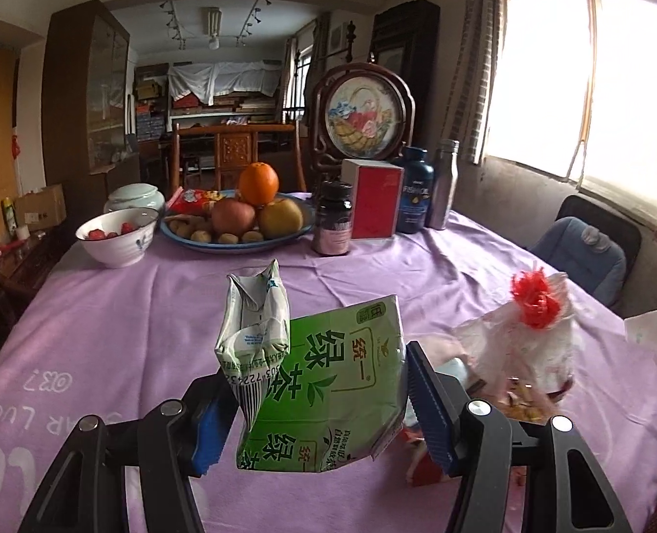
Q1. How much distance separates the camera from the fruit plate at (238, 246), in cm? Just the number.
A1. 45.0

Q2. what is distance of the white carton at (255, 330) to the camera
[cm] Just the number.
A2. 9.5

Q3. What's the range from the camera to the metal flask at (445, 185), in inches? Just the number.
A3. 25.0

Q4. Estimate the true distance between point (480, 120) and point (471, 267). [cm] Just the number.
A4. 105.8

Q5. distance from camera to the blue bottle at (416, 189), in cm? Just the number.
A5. 57.6

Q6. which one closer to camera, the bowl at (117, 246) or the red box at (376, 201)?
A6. bowl

